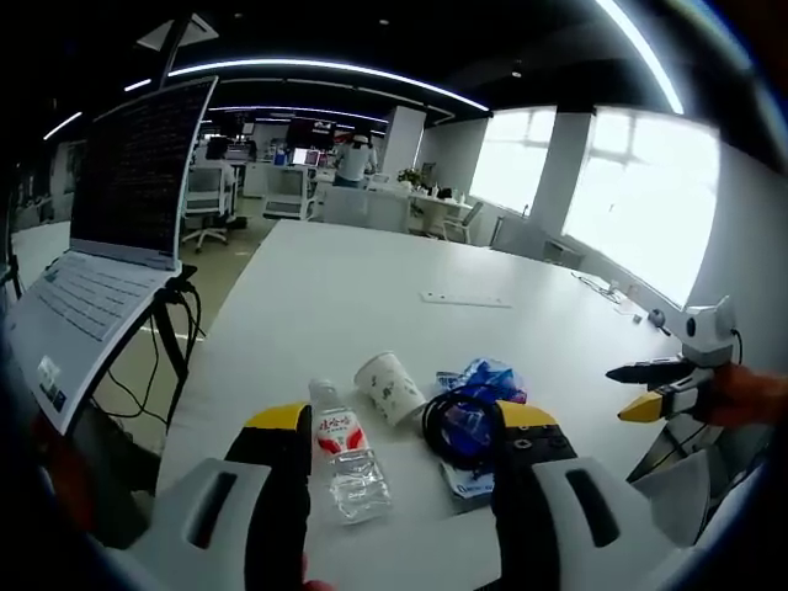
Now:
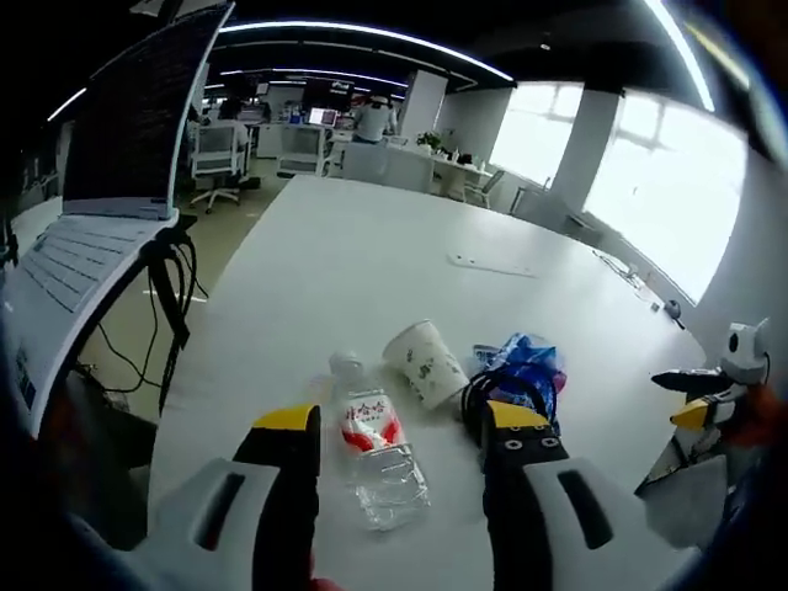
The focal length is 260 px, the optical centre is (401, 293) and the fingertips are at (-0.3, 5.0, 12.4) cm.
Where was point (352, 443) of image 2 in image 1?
[325, 448]
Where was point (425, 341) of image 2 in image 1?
[387, 369]
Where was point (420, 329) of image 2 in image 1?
[383, 359]
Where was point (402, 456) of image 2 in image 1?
[366, 459]
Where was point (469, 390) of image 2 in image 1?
[429, 410]
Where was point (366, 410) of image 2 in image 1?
[336, 423]
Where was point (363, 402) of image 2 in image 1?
[334, 416]
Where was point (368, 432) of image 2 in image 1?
[337, 439]
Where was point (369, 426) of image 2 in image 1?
[338, 435]
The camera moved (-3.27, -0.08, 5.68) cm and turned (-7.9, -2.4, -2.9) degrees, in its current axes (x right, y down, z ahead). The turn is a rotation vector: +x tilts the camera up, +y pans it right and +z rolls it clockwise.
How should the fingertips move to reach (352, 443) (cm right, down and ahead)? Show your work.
Same point in image 1: (325, 448)
Lens distortion: too large to triangulate
Depth by eye ≈ 17.0 cm
Right of the camera ≈ -3.7 cm
Down from the camera ≈ 11.4 cm
Offset = (right, down, depth) - fingertips = (-3.7, 11.4, 17.0) - (-0.3, 5.0, 12.4) = (-3.4, 6.4, 4.6) cm
Between the fingers? no
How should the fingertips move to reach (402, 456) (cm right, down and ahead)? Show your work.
Same point in image 1: (366, 459)
Lens distortion: too large to triangulate
Depth by eye ≈ 16.9 cm
Right of the camera ≈ 0.0 cm
Down from the camera ≈ 12.4 cm
Offset = (right, down, depth) - fingertips = (0.0, 12.4, 16.9) - (-0.3, 5.0, 12.4) = (0.3, 7.4, 4.5) cm
Between the fingers? no
